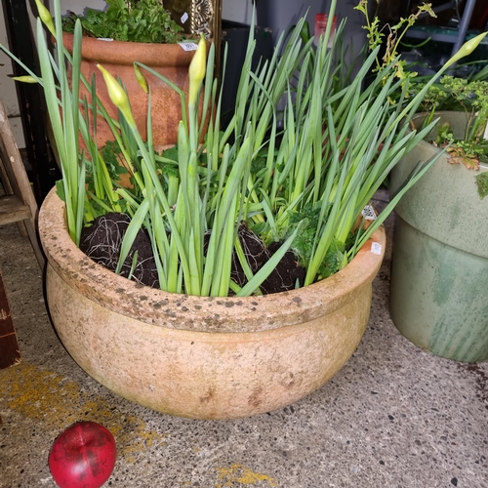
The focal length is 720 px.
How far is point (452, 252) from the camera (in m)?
1.179
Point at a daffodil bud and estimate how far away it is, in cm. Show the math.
Pixel: (197, 69)
Opposite edges: (190, 104), (202, 34)
Span in the image = √((202 - 190)² + (104 - 34)²) = 71 px
Physical span ≈ 6.7 cm
Distance from the camera = focal length × physical span / span in the image = 720 × 6.7 / 71 = 67.9 cm
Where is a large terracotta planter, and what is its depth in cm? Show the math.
Pixel: (203, 334)
Opposite edges: (51, 316), (352, 348)
Span in the image = √((352 - 51)² + (348 - 316)²) = 303 px
Physical span ≈ 40.4 cm
Distance from the camera = focal length × physical span / span in the image = 720 × 40.4 / 303 = 96.0 cm
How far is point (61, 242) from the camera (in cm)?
98.7
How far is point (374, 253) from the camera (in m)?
1.039
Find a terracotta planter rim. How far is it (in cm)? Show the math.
Pixel: (191, 305)
Opposite edges: (51, 264), (358, 293)
Span in the image = √((358 - 51)² + (293 - 264)²) = 308 px
Physical span ≈ 39.8 cm
Distance from the camera = focal length × physical span / span in the image = 720 × 39.8 / 308 = 93.0 cm
